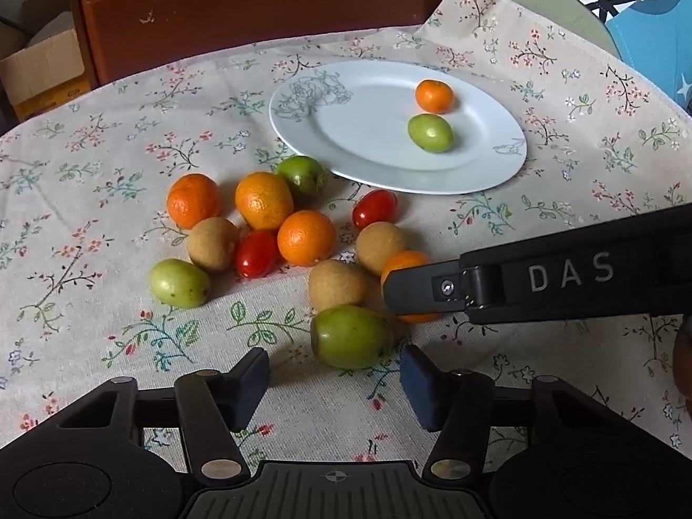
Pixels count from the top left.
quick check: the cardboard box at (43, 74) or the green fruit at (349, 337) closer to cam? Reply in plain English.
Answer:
Looking at the cardboard box at (43, 74) and the green fruit at (349, 337), the camera sits closer to the green fruit.
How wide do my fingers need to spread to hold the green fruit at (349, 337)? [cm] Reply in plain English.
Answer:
The green fruit at (349, 337) is approximately 3.5 centimeters in width.
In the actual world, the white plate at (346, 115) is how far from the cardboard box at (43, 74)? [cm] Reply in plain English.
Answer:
The real-world distance between the white plate at (346, 115) and the cardboard box at (43, 74) is approximately 41.4 centimeters.
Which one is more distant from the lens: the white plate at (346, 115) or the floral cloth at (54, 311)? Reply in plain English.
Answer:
Of the pair the white plate at (346, 115) and the floral cloth at (54, 311), the one farther out is the white plate.
